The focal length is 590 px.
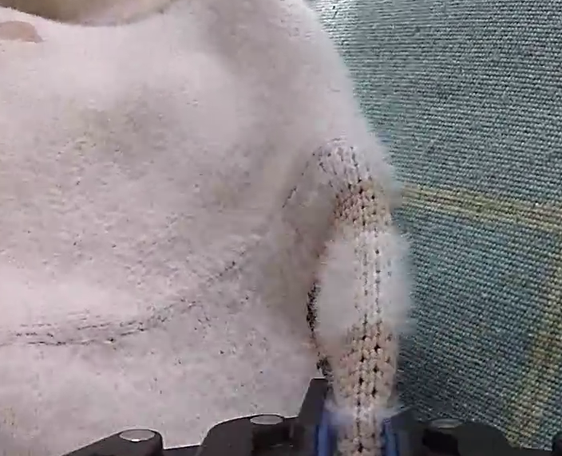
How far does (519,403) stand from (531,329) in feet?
0.059

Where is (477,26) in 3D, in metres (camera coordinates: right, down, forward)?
(0.057, -0.060, 0.162)

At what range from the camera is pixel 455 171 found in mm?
157

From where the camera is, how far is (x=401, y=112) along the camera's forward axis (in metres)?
0.176

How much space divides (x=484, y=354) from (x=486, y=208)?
38mm

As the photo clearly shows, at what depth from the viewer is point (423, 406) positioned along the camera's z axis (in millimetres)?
148

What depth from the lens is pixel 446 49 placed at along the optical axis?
0.169 m

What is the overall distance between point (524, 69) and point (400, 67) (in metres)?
0.044

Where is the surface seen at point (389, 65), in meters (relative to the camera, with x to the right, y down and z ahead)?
(0.034, -0.052, 0.184)

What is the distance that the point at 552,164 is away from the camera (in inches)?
5.32

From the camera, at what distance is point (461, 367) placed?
0.142 meters

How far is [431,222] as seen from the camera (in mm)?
159

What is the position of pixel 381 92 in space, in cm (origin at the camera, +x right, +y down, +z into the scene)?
(3.1, -4.3, 18.3)

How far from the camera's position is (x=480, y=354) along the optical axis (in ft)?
0.455

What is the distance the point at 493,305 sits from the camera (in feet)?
0.456

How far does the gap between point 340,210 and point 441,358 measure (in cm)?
4.7

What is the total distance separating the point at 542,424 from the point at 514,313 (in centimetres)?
2.8
